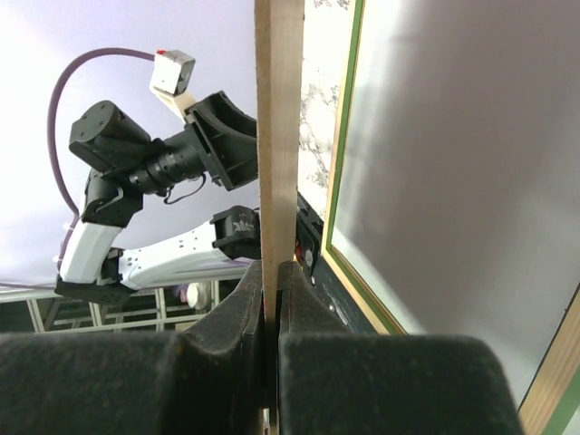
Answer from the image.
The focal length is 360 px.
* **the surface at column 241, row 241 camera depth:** 0.596m
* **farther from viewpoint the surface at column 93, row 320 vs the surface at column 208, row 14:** The surface at column 93, row 320
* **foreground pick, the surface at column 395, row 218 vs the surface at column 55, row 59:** The surface at column 395, row 218
